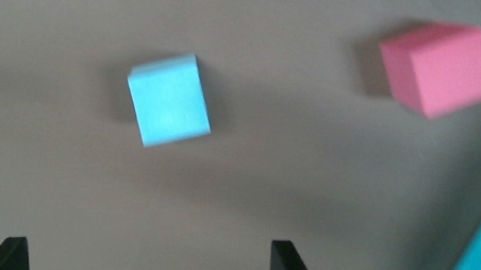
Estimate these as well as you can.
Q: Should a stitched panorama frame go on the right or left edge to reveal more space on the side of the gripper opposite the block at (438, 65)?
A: left
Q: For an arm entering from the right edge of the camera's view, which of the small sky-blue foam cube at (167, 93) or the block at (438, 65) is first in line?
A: the block
